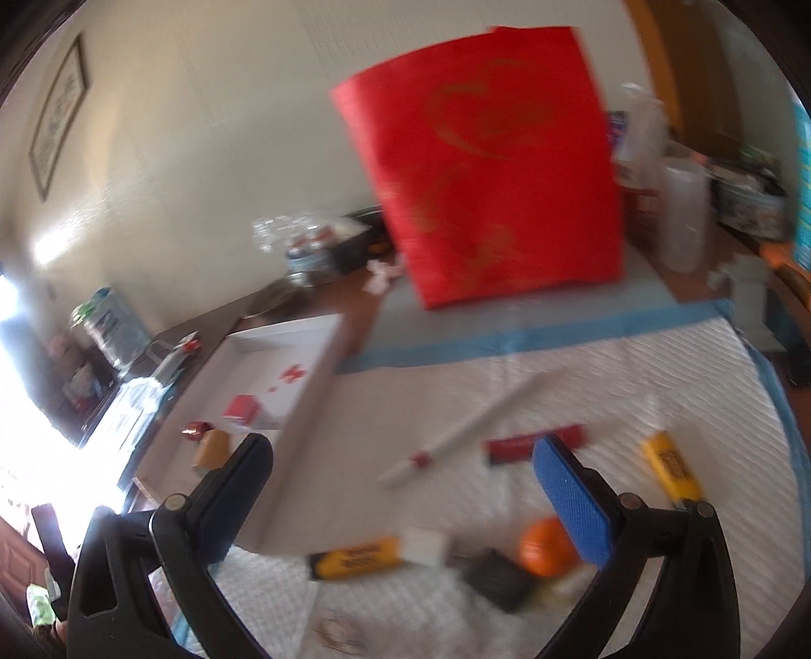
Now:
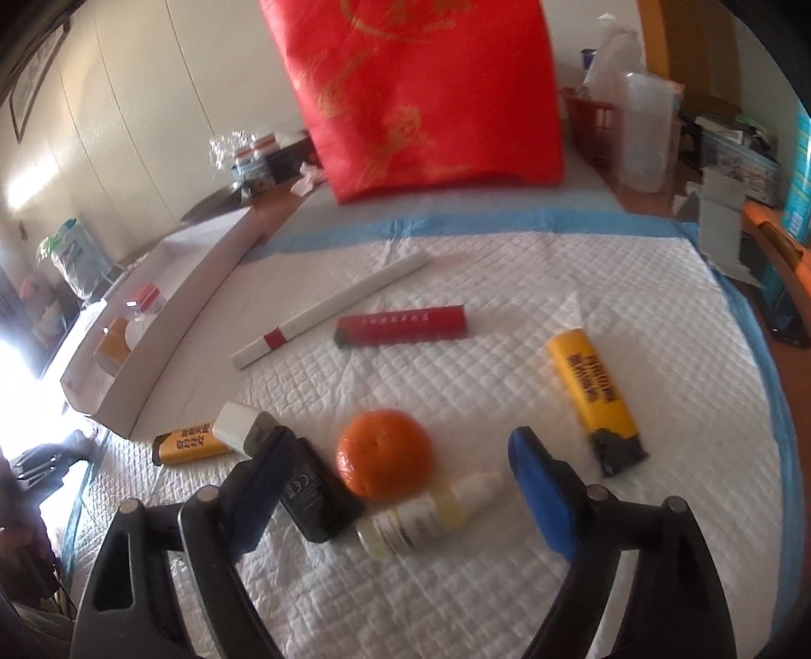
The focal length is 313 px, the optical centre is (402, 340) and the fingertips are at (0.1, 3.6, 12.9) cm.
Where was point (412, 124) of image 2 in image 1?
[501, 239]
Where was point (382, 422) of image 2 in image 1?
[559, 527]
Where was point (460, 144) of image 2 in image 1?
[543, 257]
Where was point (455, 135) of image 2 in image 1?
[539, 249]
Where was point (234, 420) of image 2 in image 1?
[421, 542]
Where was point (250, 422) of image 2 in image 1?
[439, 542]
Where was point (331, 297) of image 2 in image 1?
[467, 421]
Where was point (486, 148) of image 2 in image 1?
[566, 260]
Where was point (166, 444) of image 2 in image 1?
[327, 563]
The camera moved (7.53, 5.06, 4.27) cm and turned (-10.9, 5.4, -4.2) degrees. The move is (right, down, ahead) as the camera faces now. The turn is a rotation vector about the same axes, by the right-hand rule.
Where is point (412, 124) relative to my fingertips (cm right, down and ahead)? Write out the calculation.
In image 1: (501, 239)
Lens distortion: too large to triangulate
Estimated depth ≈ 24.1 cm
Right of the camera ≈ 0.9 cm
Down from the camera ≈ -20.2 cm
Offset = (right, down, depth) - fingertips = (0.9, -20.2, 24.1) - (0.1, 3.6, 12.9) = (0.8, -23.8, 11.2) cm
Between the fingers? no
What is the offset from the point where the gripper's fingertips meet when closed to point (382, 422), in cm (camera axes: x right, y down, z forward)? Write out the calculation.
In image 1: (559, 527)
Lens distortion: too large to triangulate
Estimated depth ≈ 12.0 cm
Right of the camera = (x - centre x) · depth / focal length = (382 - 402) · 12.0 / 313 = -0.8 cm
Down from the camera = (y - centre y) · depth / focal length = (422 - 340) · 12.0 / 313 = 3.1 cm
Offset = (right, down, depth) - fingertips = (-0.8, 3.1, 12.0) - (0.1, 3.6, 12.9) = (-0.9, -0.5, -0.9) cm
Between the fingers? yes
